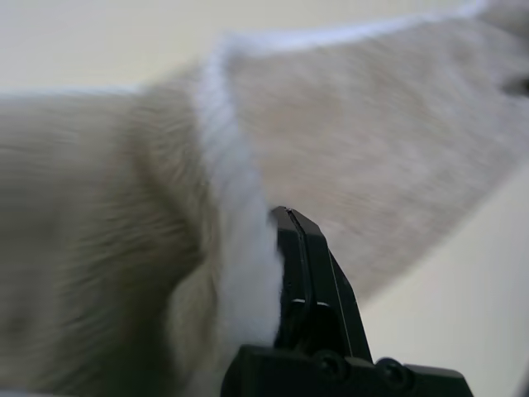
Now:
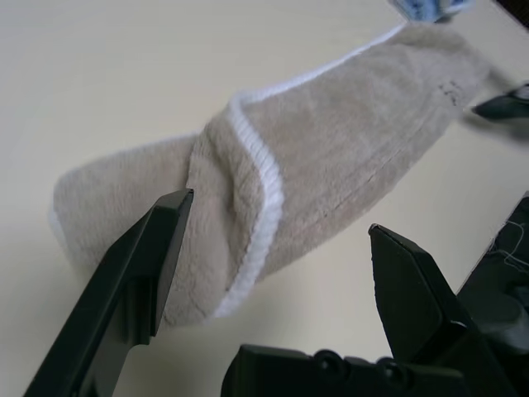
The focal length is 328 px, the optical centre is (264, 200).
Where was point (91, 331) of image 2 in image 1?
on the gripper
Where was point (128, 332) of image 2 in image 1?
on the gripper
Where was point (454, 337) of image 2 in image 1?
on the gripper
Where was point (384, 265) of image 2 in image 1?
on the gripper
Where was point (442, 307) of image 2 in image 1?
on the gripper
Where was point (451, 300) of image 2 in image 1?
on the gripper
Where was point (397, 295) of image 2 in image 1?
on the gripper
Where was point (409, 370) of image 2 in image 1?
on the gripper
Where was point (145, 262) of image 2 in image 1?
on the gripper
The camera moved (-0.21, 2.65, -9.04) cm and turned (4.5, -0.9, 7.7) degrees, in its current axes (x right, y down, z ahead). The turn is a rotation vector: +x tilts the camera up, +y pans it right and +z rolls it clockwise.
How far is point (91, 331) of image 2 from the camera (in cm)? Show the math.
Same point in image 1: it moves with the camera, so can't triangulate
Depth ≈ 6.3 cm
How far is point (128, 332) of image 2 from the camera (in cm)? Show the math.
Same point in image 1: it moves with the camera, so can't triangulate
Depth ≈ 8.2 cm
